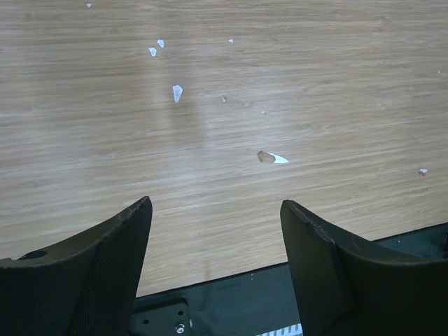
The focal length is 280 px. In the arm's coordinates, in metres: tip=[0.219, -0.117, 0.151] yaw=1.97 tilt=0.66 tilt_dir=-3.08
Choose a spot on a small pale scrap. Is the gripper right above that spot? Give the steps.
Small pale scrap: at (178, 90)
Going straight down, the gripper lands at: (184, 152)
Error right in the picture ≈ -0.005 m
Error up in the picture ≈ 0.061 m
Picture right, in the arm's axes = (cos(yaw), sin(yaw)) = (cos(1.97), sin(1.97)) = (-0.389, 0.921)
Picture up, in the arm's axes = (-sin(yaw), cos(yaw)) = (-0.921, -0.389)
Move = error right * picture right + error up * picture up = -0.005 * (-0.389, 0.921) + 0.061 * (-0.921, -0.389) = (-0.054, -0.028) m
Goal = tip + move = (0.219, -0.117) + (-0.054, -0.028) = (0.165, -0.145) m
Length of the move = sqrt((-0.054)^2 + (-0.028)^2) = 0.061 m
Lined up (within 0.02 m)? 0.061 >= 0.02, so no
